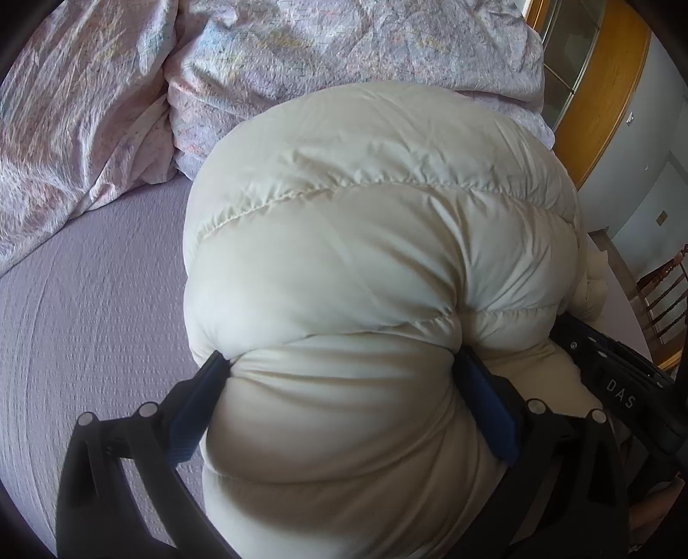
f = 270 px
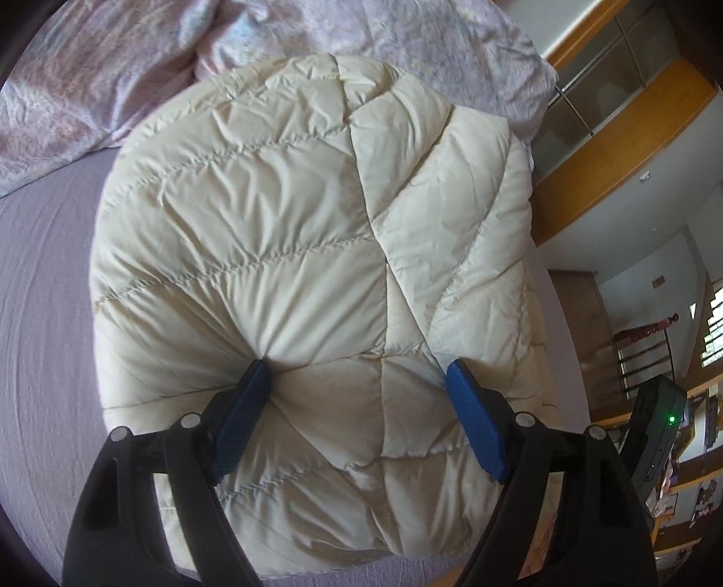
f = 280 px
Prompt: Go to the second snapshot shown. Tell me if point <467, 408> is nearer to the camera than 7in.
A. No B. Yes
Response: B

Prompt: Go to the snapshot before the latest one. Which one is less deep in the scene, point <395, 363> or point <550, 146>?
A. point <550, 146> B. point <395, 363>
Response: B

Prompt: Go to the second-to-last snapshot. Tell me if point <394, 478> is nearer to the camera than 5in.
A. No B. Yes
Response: B

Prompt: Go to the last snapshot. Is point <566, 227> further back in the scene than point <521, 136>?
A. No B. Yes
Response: B

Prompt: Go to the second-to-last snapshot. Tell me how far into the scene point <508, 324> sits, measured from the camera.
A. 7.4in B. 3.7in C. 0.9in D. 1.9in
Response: B

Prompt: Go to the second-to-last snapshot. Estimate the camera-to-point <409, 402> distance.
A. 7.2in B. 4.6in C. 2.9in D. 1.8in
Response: C

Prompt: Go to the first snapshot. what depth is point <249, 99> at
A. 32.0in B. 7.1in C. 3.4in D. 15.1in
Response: B

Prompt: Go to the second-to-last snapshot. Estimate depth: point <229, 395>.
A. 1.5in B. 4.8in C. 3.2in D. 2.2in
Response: C

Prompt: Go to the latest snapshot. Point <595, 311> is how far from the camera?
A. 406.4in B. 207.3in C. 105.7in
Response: C

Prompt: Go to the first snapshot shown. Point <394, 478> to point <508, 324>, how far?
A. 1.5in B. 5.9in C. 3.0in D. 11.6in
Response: C

